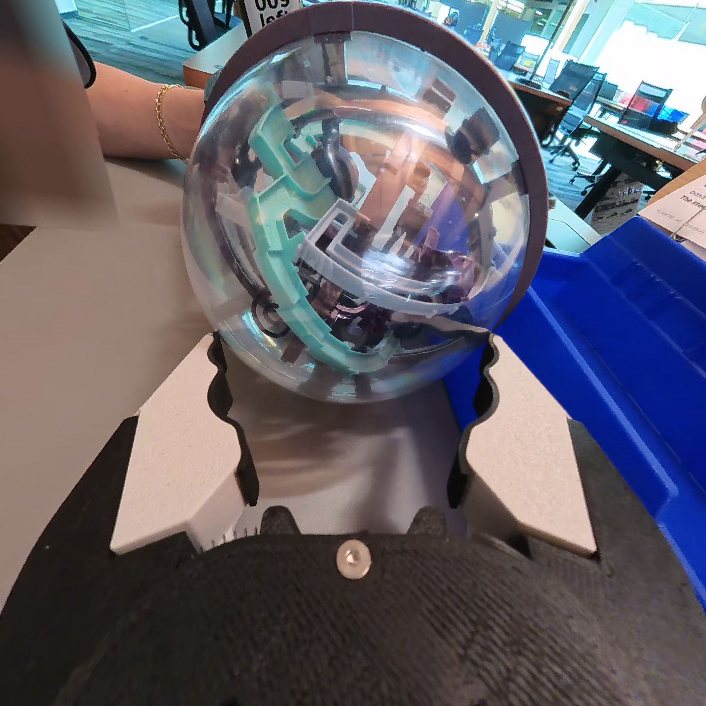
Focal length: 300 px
front-most of the surface at column 693, row 519, the surface at column 396, row 71 - The surface at column 396, row 71.
front-most of the surface at column 476, row 265, the surface at column 125, row 541 - The surface at column 125, row 541.
front-most of the surface at column 476, row 129, the surface at column 699, row 320 - The surface at column 476, row 129.
the surface at column 342, row 232 observed depth - 3.7 inches.
the surface at column 693, row 519 to the surface at column 125, row 541 straight line - 12.5 inches.
